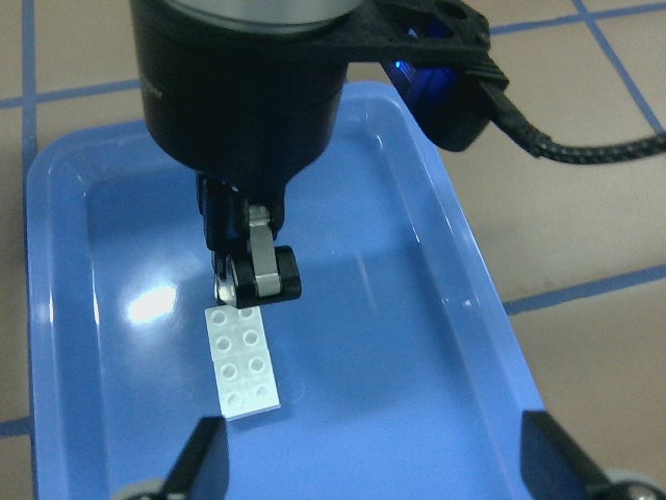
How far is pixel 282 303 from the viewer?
1.026 feet

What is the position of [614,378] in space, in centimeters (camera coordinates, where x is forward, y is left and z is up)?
(30.6, -17.7, -8.2)

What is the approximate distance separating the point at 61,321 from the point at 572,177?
36.0cm

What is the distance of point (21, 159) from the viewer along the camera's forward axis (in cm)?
34.6

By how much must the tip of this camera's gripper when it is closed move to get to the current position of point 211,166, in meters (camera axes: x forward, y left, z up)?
(0.014, 0.056, 0.088)

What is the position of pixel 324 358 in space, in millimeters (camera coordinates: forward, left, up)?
(300, 7, -67)

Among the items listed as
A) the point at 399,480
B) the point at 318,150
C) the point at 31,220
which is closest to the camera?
the point at 318,150

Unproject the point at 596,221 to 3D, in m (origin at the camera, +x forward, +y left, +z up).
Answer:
(0.350, -0.189, 0.021)

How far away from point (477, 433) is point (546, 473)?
0.171m

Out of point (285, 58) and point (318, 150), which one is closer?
point (285, 58)

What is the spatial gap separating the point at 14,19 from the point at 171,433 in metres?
0.364

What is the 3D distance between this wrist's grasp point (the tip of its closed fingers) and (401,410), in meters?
0.139

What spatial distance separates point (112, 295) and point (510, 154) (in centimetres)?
30.0

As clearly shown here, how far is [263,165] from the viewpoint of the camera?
0.176 meters

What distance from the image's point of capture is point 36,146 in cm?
35.1

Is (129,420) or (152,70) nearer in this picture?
(152,70)

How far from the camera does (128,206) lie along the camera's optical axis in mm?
334

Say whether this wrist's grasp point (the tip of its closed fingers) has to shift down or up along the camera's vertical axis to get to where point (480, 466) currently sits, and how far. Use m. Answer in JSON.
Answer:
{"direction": "down", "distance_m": 0.068}

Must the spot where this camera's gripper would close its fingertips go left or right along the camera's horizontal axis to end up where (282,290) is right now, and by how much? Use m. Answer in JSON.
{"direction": "left", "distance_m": 0.033}

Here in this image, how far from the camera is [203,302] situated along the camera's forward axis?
31.1 cm

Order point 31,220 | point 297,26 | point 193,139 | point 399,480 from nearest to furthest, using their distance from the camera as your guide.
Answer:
point 297,26 → point 193,139 → point 399,480 → point 31,220

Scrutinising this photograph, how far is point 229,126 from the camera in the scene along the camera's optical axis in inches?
6.30

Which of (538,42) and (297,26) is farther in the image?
(538,42)

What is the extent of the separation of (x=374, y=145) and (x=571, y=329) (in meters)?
0.188

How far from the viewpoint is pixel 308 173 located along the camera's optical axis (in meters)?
0.352

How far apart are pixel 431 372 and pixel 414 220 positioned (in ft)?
0.341

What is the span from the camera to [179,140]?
0.169 meters
